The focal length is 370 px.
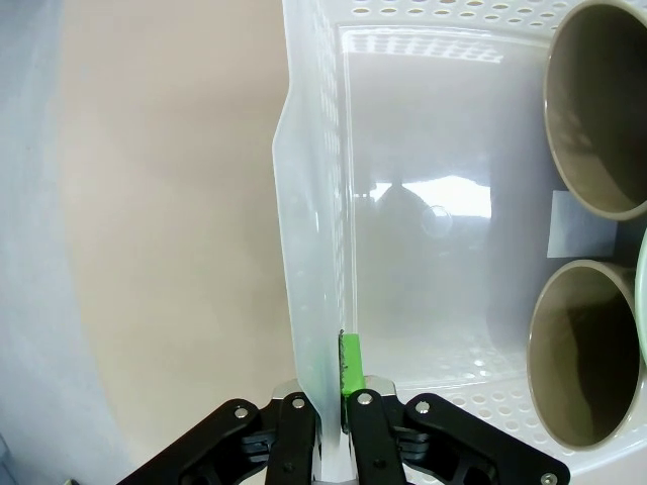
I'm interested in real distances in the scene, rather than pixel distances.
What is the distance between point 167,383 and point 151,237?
11.6cm

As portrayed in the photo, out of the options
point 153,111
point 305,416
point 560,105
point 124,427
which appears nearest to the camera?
point 305,416

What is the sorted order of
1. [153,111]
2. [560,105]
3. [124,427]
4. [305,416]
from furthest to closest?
[124,427] > [153,111] > [560,105] > [305,416]

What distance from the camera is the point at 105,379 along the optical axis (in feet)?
0.868

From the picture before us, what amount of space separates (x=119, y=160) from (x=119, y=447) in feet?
0.949

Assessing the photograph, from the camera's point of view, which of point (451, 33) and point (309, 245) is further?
point (451, 33)

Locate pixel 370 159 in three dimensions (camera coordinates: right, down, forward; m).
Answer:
(0.023, -0.044, 0.176)

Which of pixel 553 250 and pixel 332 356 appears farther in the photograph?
pixel 553 250

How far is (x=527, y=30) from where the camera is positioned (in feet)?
0.470

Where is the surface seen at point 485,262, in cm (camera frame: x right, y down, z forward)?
(8.7, 0.8, 18.4)

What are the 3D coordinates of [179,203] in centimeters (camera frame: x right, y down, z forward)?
(-8.4, -2.6, 20.3)

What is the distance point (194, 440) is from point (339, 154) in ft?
0.453

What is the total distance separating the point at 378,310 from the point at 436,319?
0.110 ft

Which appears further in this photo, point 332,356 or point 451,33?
point 451,33

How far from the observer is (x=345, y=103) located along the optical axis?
168mm

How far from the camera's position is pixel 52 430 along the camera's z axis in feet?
1.072

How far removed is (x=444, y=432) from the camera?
8.8 cm

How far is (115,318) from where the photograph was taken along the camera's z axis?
240mm

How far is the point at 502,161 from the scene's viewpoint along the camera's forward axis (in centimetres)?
16.9

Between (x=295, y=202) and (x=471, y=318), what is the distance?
14.4cm

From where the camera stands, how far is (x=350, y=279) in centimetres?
19.0

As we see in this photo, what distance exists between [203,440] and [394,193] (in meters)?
0.140

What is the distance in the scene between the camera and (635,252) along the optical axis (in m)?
0.165
